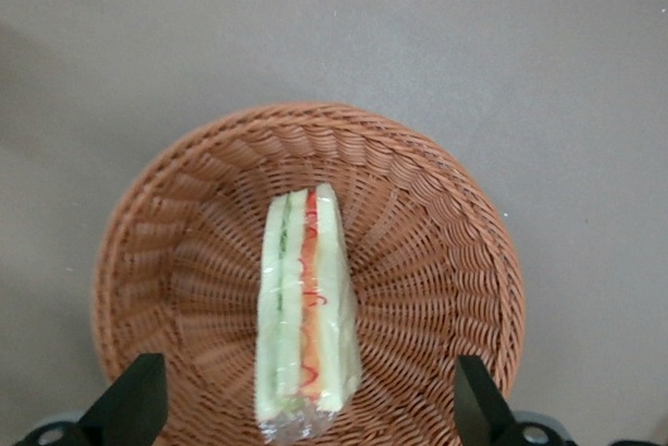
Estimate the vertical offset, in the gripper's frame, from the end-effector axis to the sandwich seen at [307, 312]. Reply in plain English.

For the arm to point straight at the sandwich seen at [307, 312], its up/down shift in the end effector's frame is 2.9 cm down.

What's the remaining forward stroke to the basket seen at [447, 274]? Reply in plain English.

Along the gripper's pointing direction, the basket seen at [447, 274] lies ahead of the fingertips by 20.1 cm.

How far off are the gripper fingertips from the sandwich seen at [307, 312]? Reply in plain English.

Measured from the fingertips, the sandwich seen at [307, 312] is 12.1 cm away.

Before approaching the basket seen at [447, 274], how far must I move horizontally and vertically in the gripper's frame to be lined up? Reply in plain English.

The in-plane displacement from the gripper axis to the basket seen at [447, 274] amounts to 8.6 cm to the right and 3.4 cm down.

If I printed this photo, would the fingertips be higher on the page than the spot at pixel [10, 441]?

Yes.

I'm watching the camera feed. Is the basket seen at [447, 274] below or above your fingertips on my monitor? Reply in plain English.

The basket seen at [447, 274] appears above the fingertips in the image.

